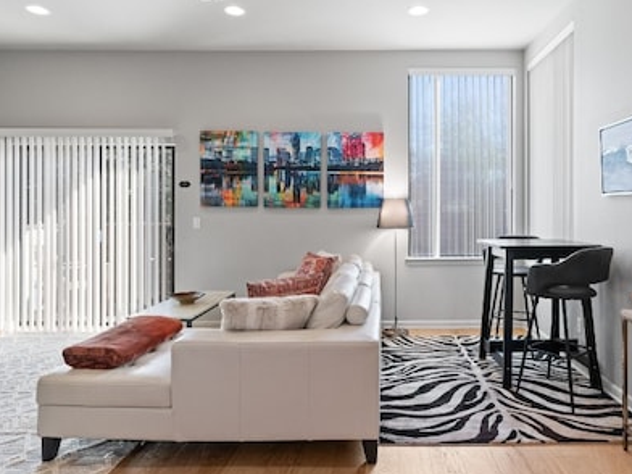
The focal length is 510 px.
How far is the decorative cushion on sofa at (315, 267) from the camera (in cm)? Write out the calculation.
Opposite edges: (302, 258), (333, 271)
Physical size ≈ 27.1 cm
Size in the image = √((333 - 302)² + (271 - 258)²) = 34 px
Distance = focal length × physical size / size in the image = 510 × 27.1 / 34 = 406.5 cm
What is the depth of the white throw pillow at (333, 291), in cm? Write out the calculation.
Opposite edges: (353, 257), (324, 328)
Physical size ≈ 40.0 cm
Size in the image = √((353 - 324)² + (328 - 257)²) = 77 px
Distance = focal length × physical size / size in the image = 510 × 40.0 / 77 = 264.9 cm
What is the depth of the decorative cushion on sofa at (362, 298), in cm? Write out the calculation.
Opposite edges: (372, 266), (352, 325)
Physical size ≈ 33.4 cm
Size in the image = √((372 - 352)² + (325 - 266)²) = 62 px
Distance = focal length × physical size / size in the image = 510 × 33.4 / 62 = 274.7 cm
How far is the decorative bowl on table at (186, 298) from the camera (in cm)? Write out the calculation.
Opposite edges: (172, 296), (203, 293)
Physical size ≈ 26.6 cm
Size in the image = √((203 - 172)² + (296 - 293)²) = 31 px
Distance = focal length × physical size / size in the image = 510 × 26.6 / 31 = 437.6 cm
